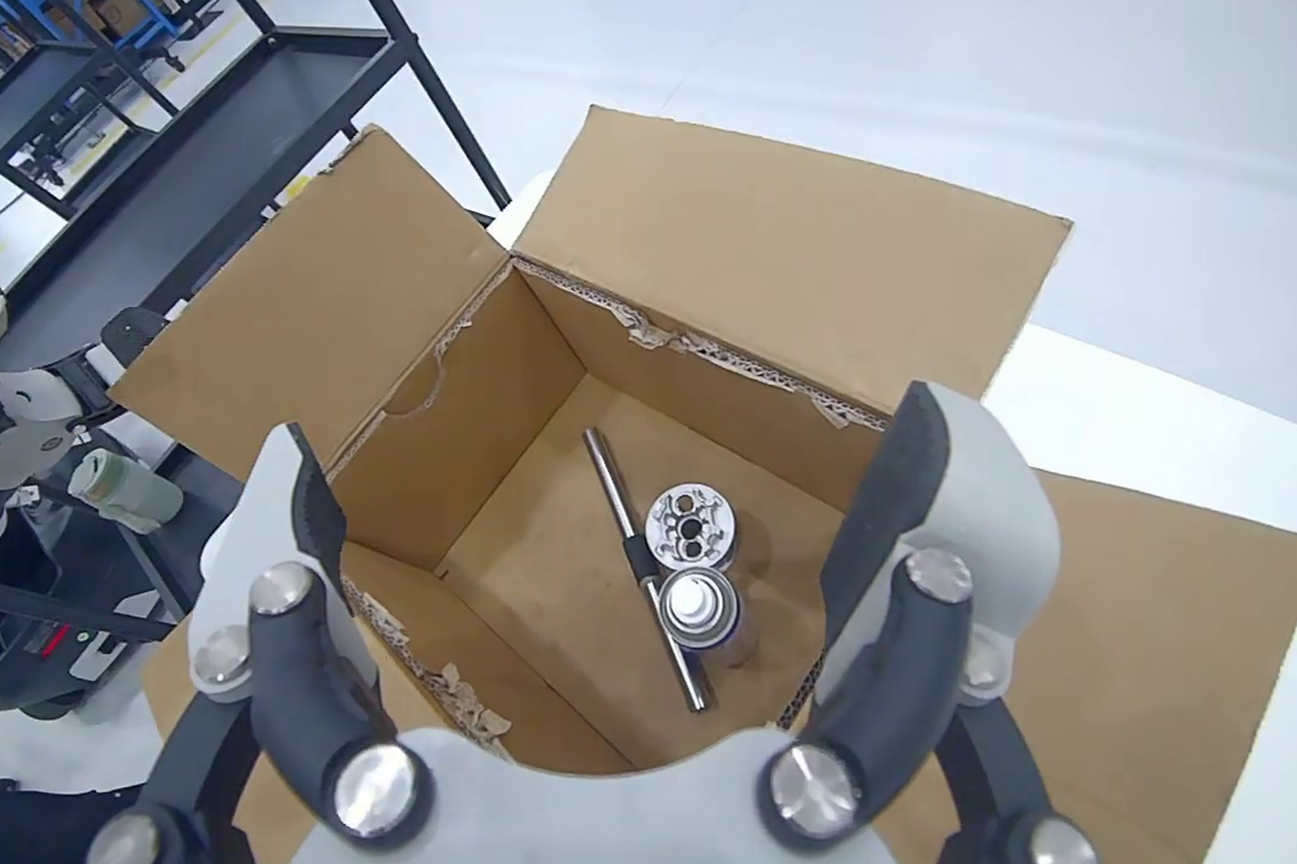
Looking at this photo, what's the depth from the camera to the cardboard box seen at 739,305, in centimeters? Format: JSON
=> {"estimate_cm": 32.4}
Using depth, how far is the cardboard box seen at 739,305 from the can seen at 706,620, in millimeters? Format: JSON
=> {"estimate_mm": 175}
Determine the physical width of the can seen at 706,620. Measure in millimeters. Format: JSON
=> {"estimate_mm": 44}
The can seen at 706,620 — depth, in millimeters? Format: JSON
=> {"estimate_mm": 325}
